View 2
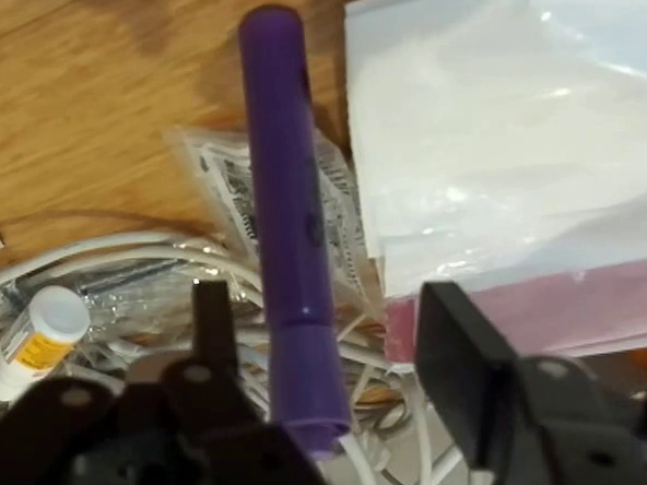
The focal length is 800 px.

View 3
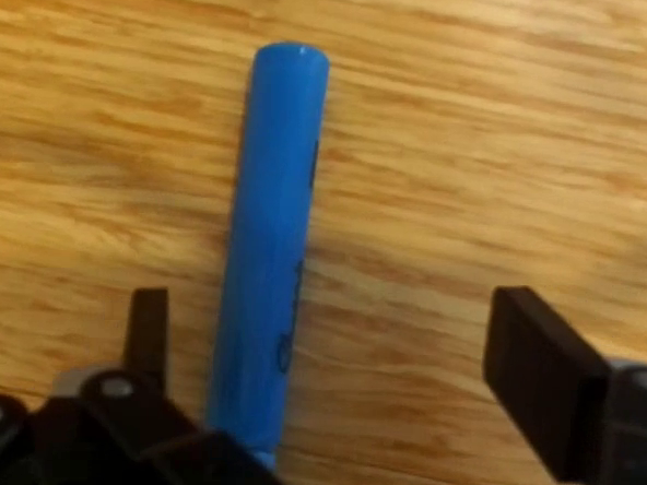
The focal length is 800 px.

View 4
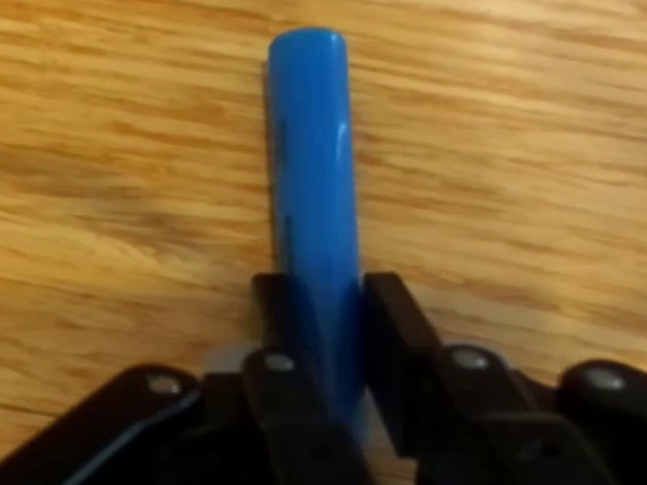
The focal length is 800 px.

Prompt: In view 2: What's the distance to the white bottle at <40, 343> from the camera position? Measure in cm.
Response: Approximately 29.7 centimeters.

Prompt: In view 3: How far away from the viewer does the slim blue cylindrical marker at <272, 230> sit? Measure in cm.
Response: Approximately 17.2 centimeters.

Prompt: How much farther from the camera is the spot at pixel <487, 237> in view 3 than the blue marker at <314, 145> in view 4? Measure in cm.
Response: 3.0 centimeters.

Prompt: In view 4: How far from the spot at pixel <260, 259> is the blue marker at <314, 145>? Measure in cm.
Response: Approximately 2.9 centimeters.

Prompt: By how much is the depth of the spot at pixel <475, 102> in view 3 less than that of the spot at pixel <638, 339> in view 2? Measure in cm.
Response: 4.3 centimeters.

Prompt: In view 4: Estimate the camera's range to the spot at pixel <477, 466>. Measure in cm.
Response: Approximately 11.1 centimeters.

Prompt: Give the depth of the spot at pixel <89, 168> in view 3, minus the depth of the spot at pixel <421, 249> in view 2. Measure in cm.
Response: -8.9 centimeters.

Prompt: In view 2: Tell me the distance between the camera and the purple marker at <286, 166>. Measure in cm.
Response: Approximately 19.3 centimeters.

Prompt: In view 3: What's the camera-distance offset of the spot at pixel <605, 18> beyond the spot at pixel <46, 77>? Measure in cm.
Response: Approximately 3.3 centimeters.

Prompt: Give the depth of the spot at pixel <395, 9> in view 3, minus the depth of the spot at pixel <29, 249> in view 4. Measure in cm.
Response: 3.9 centimeters.

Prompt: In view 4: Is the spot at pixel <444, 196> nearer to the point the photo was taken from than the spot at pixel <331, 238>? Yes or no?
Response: No.

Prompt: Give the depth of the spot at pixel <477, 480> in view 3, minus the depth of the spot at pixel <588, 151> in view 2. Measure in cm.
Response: -6.7 centimeters.

